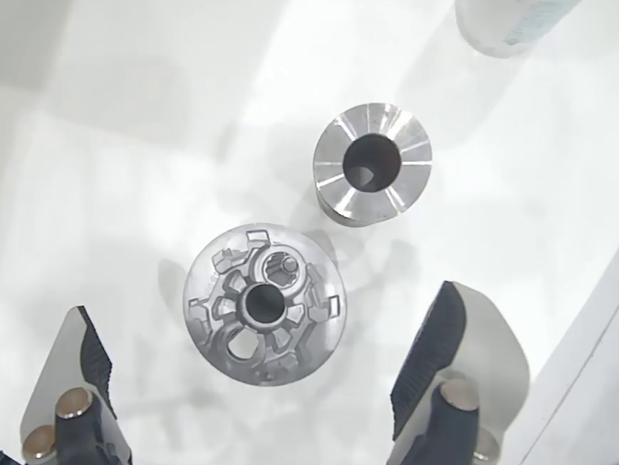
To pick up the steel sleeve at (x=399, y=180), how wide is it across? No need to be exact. 4 centimeters
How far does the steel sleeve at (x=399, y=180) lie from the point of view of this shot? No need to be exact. 11 centimeters
